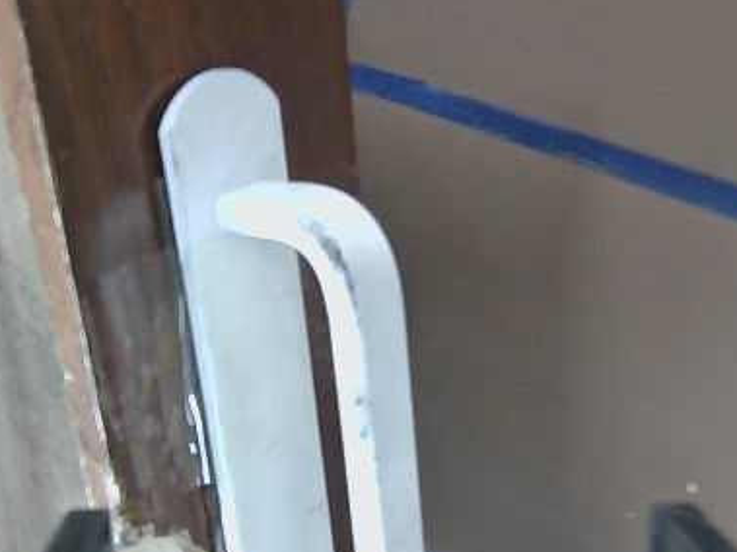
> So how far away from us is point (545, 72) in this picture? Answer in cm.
Estimated at 28.4 cm.
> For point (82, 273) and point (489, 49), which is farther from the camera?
Point (489, 49) lies farther out.
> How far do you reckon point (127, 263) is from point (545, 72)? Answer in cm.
Looks like 17.5 cm.
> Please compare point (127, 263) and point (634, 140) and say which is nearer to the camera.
Point (127, 263) is closer to the camera.
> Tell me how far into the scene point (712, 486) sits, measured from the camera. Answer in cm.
About 28.8 cm.
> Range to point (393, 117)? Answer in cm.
That's 32.6 cm.
